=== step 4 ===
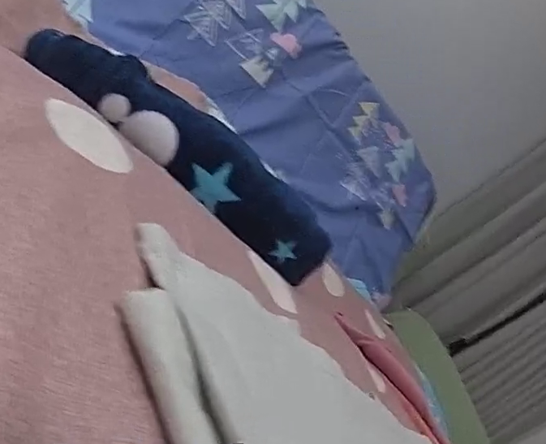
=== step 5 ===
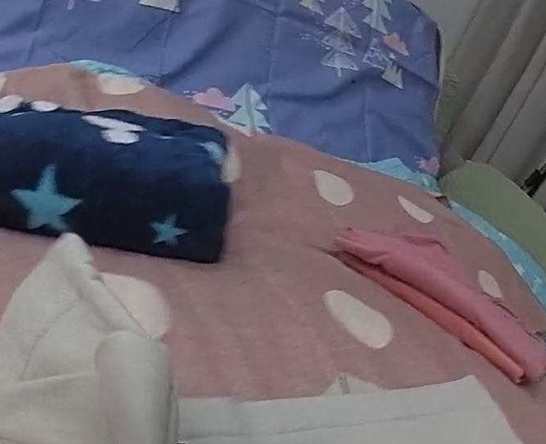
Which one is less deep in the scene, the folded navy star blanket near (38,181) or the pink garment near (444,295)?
the folded navy star blanket

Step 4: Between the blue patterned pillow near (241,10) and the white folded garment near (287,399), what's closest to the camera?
the white folded garment

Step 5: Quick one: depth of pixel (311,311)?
37.4 cm

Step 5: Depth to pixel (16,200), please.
35.6 cm

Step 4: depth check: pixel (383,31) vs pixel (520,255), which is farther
pixel (520,255)

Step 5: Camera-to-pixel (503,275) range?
87.4 cm

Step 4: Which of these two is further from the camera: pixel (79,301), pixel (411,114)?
pixel (411,114)

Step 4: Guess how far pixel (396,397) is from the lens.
58.0 cm

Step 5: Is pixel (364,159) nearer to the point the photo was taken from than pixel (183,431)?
no

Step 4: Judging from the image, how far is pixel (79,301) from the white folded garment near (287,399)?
13.2 cm

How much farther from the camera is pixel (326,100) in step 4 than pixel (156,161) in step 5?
88.7 cm

